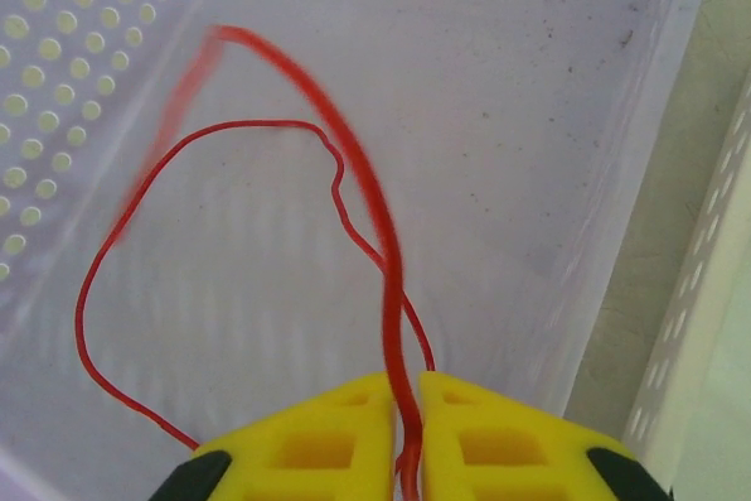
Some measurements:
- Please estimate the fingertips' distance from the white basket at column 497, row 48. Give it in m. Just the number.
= 0.172
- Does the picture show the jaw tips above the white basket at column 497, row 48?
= no
